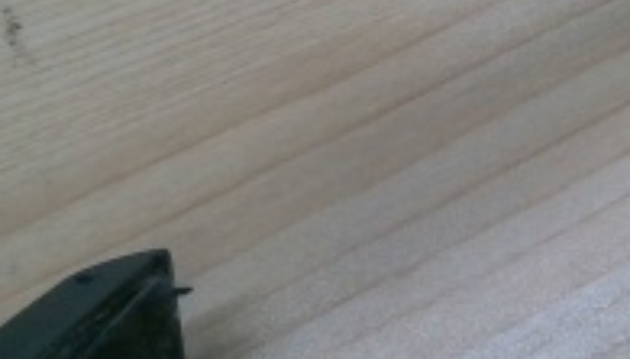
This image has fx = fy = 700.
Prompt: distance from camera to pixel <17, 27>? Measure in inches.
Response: Approximately 5.6 in.

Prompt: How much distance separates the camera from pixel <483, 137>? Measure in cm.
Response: Approximately 11.3 cm.

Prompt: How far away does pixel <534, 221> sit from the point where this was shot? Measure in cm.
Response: Approximately 10.3 cm.

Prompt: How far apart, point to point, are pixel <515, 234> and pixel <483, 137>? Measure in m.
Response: Approximately 0.018 m.

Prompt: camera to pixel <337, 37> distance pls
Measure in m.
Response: Approximately 0.129 m.

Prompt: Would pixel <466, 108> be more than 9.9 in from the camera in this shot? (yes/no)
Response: No.

